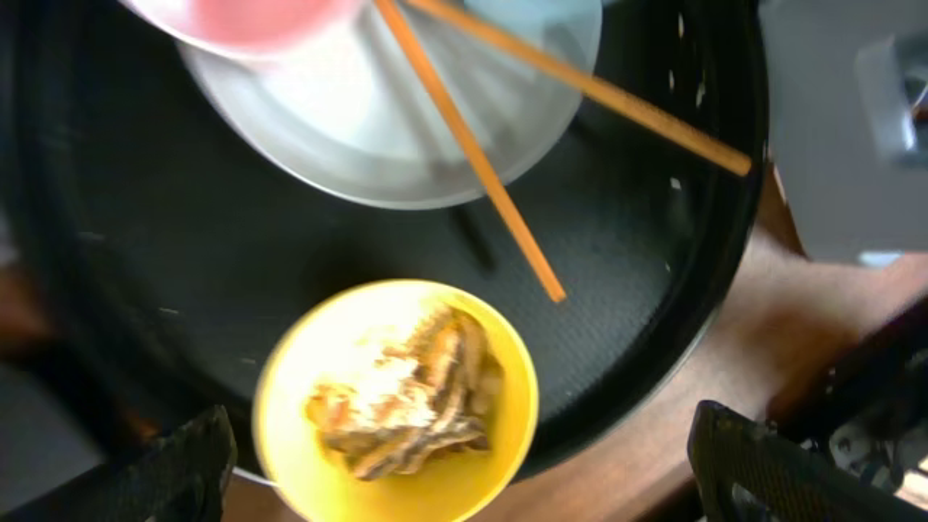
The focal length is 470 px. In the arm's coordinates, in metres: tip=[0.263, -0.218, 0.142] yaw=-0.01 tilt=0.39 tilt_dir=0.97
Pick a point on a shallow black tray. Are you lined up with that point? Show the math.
Shallow black tray: pixel (189, 247)
Going straight down, the gripper lands at: (397, 289)
Offset right in the image ≈ -0.096 m
Offset up in the image ≈ 0.022 m
Image right, in the arm's axes = (cos(yaw), sin(yaw)) = (cos(-0.01), sin(-0.01)) = (1.000, -0.010)
Image up, in the arm's axes = (-sin(yaw), cos(yaw)) = (0.010, 1.000)
Move = offset right × image right + offset up × image up = -0.096 × (1.000, -0.010) + 0.022 × (0.010, 1.000) = (-0.096, 0.023) m
Goal = tip + move = (0.263, -0.218) + (-0.096, 0.023) = (0.167, -0.195) m
Distance to move = √((-0.096)² + 0.023²) = 0.099 m
Lined up (within 0.02 m)? 0.099 ≥ 0.02, so no
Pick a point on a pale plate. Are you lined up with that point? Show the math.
Pale plate: pixel (329, 110)
Going straight down, the gripper lands at: (397, 289)
Offset right in the image ≈ -0.031 m
Offset up in the image ≈ 0.086 m
Image right, in the arm's axes = (cos(yaw), sin(yaw)) = (cos(-0.01), sin(-0.01)) = (1.000, -0.010)
Image up, in the arm's axes = (-sin(yaw), cos(yaw)) = (0.010, 1.000)
Move = offset right × image right + offset up × image up = -0.031 × (1.000, -0.010) + 0.086 × (0.010, 1.000) = (-0.030, 0.086) m
Goal = tip + move = (0.263, -0.218) + (-0.030, 0.086) = (0.233, -0.132) m
Distance to move = √((-0.030)² + 0.086²) = 0.091 m
Lined up (within 0.02 m)? 0.091 ≥ 0.02, so no
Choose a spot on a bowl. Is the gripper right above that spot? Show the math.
Bowl: pixel (437, 495)
Going straight down, the gripper lands at: (397, 289)
Offset right in the image ≈ 0.015 m
Offset up in the image ≈ -0.093 m
Image right, in the arm's axes = (cos(yaw), sin(yaw)) = (cos(-0.01), sin(-0.01)) = (1.000, -0.010)
Image up, in the arm's axes = (-sin(yaw), cos(yaw)) = (0.010, 1.000)
Move = offset right × image right + offset up × image up = 0.015 × (1.000, -0.010) + (-0.093) × (0.010, 1.000) = (0.014, -0.093) m
Goal = tip + move = (0.263, -0.218) + (0.014, -0.093) = (0.277, -0.311) m
Distance to move = √(0.014² + (-0.093)²) = 0.094 m
Lined up (within 0.02 m)? 0.094 ≥ 0.02, so no
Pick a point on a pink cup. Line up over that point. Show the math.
Pink cup: pixel (247, 29)
Going straight down, the gripper lands at: (397, 289)
Offset right in the image ≈ -0.049 m
Offset up in the image ≈ 0.094 m
Image right, in the arm's axes = (cos(yaw), sin(yaw)) = (cos(-0.01), sin(-0.01)) = (1.000, -0.010)
Image up, in the arm's axes = (-sin(yaw), cos(yaw)) = (0.010, 1.000)
Move = offset right × image right + offset up × image up = -0.049 × (1.000, -0.010) + 0.094 × (0.010, 1.000) = (-0.048, 0.094) m
Goal = tip + move = (0.263, -0.218) + (-0.048, 0.094) = (0.215, -0.124) m
Distance to move = √((-0.048)² + 0.094²) = 0.106 m
Lined up before the move (within 0.02 m)? 0.106 ≥ 0.02, so no
